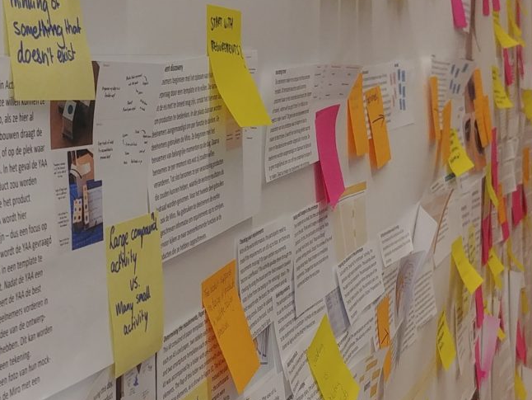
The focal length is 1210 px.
Operator: which of the yellow sticky note seen at <43, 7> and the bright pink sticky note seen at <329, 152> does the camera see from farther away
Robot: The bright pink sticky note.
Operator: Find the distance between the orange sticky note seen at <230, 324> and the yellow sticky note seen at <43, 7>. In cm, please. Roughly is fine. Say it as you would aloud.
Robot: Twenty-five centimetres.
Operator: So how far away from us is the orange sticky note seen at <230, 324> in this picture, in cm? Roughly is fine. Say it as you would aloud.
Robot: Seventy-two centimetres.
